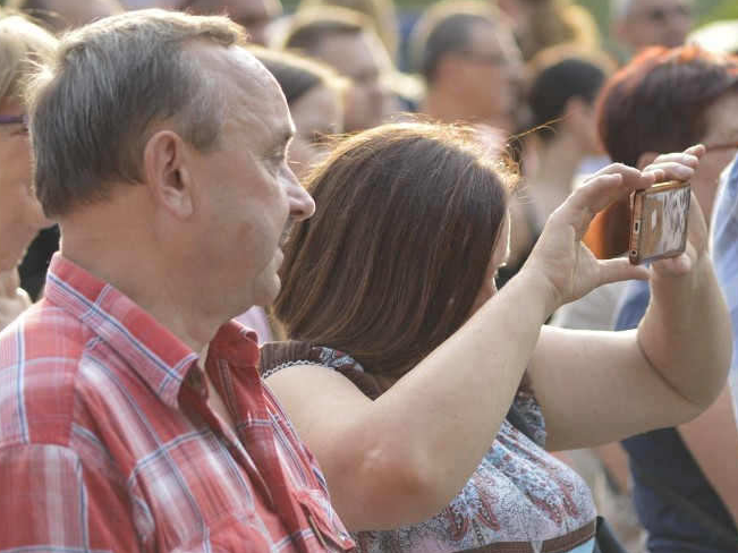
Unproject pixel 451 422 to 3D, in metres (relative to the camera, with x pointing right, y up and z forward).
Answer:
(0.13, -0.23, 4.29)

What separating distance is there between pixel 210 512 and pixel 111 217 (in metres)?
0.46

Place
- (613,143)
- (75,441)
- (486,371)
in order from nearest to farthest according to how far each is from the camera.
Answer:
(75,441)
(486,371)
(613,143)

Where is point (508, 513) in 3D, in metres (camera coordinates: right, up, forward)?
(0.25, -0.42, 4.71)

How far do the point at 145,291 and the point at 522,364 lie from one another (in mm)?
1019

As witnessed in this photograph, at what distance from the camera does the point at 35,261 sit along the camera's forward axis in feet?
27.7

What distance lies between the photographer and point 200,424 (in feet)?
11.7

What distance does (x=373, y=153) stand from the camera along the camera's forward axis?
513 centimetres

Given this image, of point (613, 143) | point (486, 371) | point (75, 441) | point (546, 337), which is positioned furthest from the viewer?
point (613, 143)

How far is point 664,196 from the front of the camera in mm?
4895

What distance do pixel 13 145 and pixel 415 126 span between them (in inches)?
38.8

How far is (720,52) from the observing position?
25.6ft

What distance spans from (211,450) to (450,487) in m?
0.82

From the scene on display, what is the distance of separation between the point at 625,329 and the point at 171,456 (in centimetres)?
369

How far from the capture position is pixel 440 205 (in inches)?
196

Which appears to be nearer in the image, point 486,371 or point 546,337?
point 486,371

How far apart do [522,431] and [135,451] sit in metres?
2.03

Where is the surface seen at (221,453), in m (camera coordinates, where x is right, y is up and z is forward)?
(-0.20, -0.24, 3.58)

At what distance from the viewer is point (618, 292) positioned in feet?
25.9

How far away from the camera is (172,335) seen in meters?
3.52

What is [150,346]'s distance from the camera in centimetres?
347

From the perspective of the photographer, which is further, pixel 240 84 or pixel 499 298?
pixel 499 298

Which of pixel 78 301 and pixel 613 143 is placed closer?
pixel 78 301
